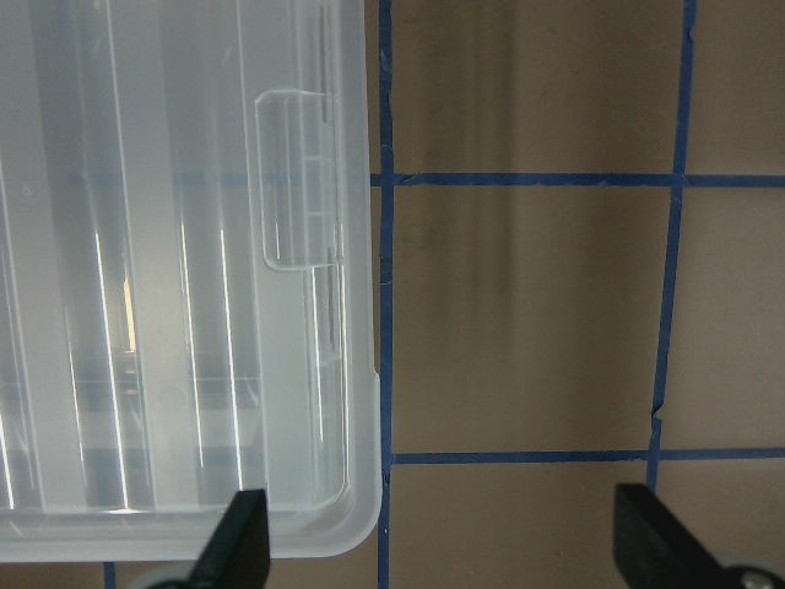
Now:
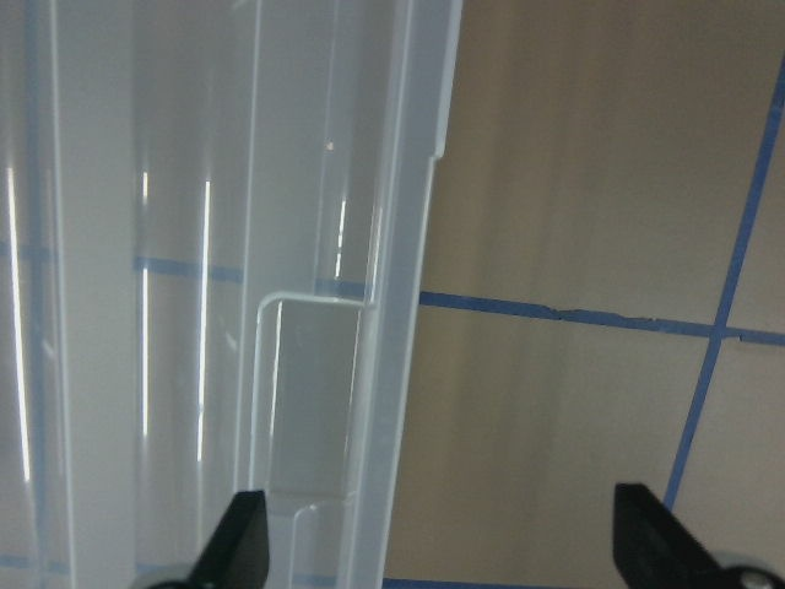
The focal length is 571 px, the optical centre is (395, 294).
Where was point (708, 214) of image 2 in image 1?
out of view
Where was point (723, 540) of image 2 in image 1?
out of view
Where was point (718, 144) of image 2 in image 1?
out of view
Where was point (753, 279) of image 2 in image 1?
out of view
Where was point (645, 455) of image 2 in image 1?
out of view
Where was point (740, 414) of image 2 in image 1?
out of view
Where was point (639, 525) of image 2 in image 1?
on the gripper
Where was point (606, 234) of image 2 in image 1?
out of view
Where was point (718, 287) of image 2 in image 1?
out of view
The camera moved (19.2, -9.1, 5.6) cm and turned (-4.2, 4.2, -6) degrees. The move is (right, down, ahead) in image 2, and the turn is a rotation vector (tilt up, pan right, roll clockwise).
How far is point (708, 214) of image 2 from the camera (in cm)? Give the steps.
In image 1: out of view, so can't triangulate
Estimated depth ≈ 42.1 cm
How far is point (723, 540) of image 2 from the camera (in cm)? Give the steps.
In image 1: out of view, so can't triangulate
Estimated depth ≈ 49.7 cm
